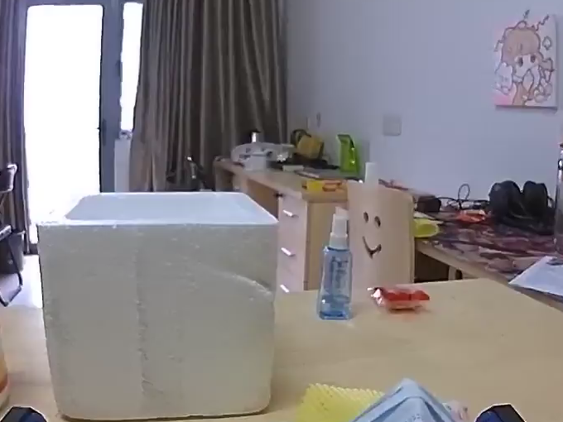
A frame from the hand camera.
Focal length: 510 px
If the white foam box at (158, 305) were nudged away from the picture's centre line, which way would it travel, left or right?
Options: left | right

left

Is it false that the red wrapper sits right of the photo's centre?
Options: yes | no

no

